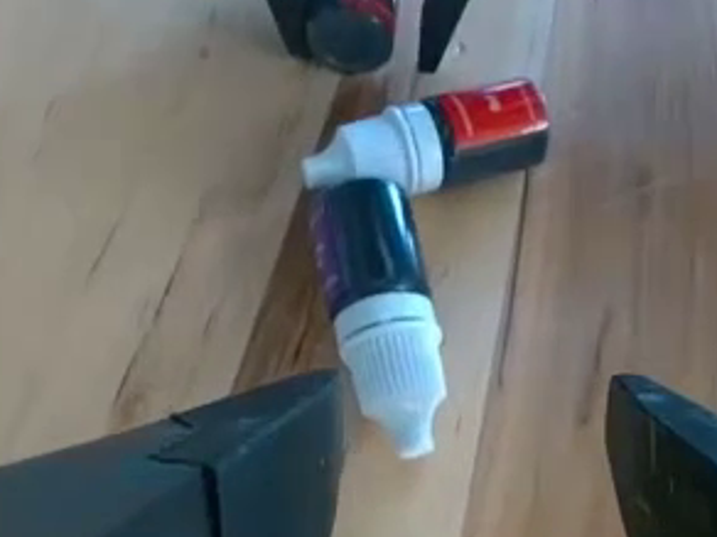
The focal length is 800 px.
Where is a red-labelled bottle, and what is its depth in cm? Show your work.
Pixel: (462, 136)
Edge pixels: (306, 174), (547, 116)
Size in pixels = sqrt((547 - 306)^2 + (174 - 116)^2) = 248 px
Actual size: about 4.9 cm
Depth = focal length * actual size / size in pixels = 800 * 4.9 / 248 = 15.8 cm
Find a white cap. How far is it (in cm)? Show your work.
Pixel: (386, 327)
Edge pixels: (373, 295), (430, 452)
Size in pixels = sqrt((430 - 373)^2 + (452 - 295)^2) = 167 px
Actual size: about 2.8 cm
Depth = focal length * actual size / size in pixels = 800 * 2.8 / 167 = 13.4 cm
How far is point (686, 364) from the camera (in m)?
0.153
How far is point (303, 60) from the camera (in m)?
0.177
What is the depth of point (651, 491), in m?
0.090
